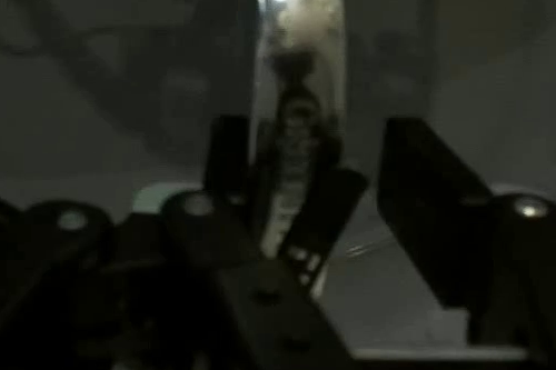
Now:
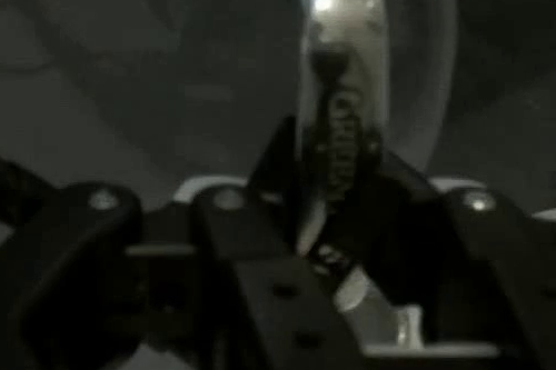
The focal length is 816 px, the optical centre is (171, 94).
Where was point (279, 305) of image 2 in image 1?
on the gripper
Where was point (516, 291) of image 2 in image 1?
on the gripper
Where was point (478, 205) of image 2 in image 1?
on the gripper
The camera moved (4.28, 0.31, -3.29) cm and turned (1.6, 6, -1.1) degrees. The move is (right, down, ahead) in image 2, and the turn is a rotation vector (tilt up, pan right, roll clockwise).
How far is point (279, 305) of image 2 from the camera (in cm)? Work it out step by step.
Same point in image 1: it moves with the camera, so can't triangulate
Depth by eye ≈ 9.3 cm
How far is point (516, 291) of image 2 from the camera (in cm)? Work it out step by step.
Same point in image 1: it moves with the camera, so can't triangulate
Depth by eye ≈ 9.6 cm
